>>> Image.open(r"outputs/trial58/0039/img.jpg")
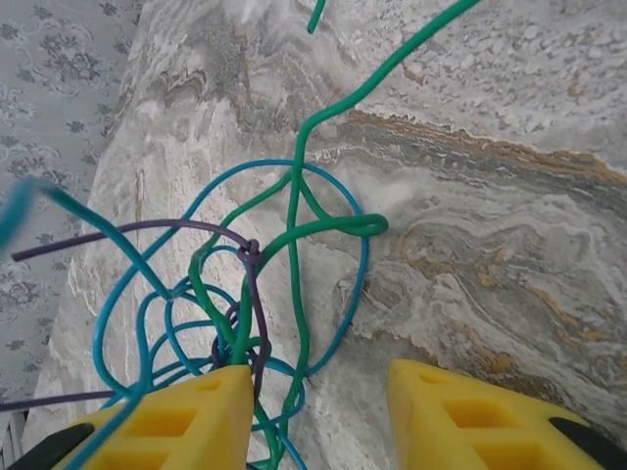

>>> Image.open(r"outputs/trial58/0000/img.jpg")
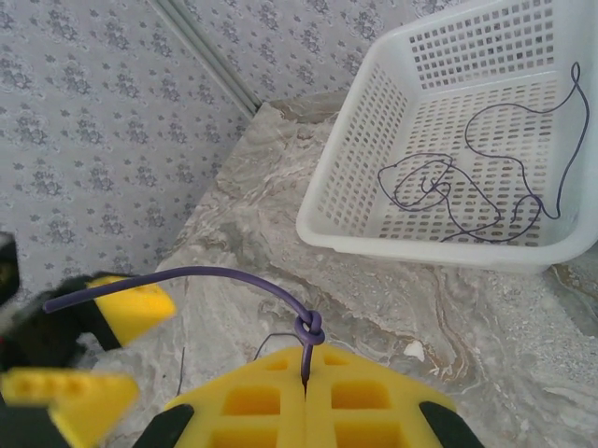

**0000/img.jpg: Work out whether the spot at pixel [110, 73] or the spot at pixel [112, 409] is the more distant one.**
I'd go with the spot at pixel [110, 73].

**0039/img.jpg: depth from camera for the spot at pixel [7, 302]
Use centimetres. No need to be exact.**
Maybe 37 centimetres.

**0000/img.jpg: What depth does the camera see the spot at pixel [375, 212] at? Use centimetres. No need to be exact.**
47 centimetres, roughly.

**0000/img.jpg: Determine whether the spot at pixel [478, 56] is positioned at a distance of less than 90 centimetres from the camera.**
Yes

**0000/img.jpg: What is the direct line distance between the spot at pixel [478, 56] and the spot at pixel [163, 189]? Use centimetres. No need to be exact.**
62 centimetres or so.

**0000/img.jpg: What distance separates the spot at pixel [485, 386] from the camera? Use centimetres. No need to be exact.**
That's 31 centimetres.

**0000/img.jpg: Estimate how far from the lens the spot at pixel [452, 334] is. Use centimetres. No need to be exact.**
35 centimetres or so.

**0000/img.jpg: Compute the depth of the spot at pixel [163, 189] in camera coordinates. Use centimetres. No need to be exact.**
Around 77 centimetres.

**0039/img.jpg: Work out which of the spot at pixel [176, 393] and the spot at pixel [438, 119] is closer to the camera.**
Looks like the spot at pixel [176, 393].

